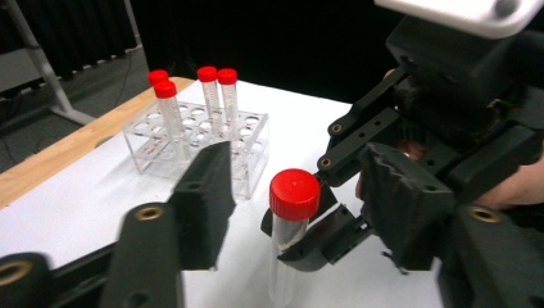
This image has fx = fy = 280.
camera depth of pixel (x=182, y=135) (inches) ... 12.5
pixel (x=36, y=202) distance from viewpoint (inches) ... 12.8
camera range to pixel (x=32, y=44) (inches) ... 52.6
